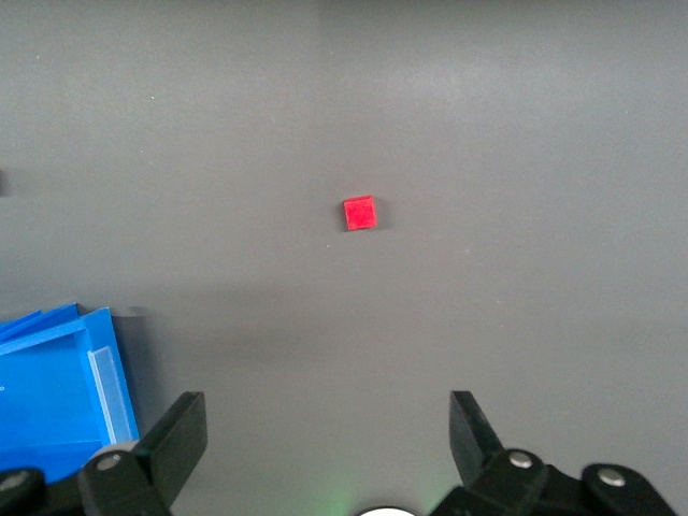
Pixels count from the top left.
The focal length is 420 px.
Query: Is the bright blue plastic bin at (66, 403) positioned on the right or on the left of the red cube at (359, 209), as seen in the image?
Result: Left
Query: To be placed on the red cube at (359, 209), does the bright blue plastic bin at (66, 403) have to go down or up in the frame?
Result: Up
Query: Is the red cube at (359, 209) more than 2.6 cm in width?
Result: Yes
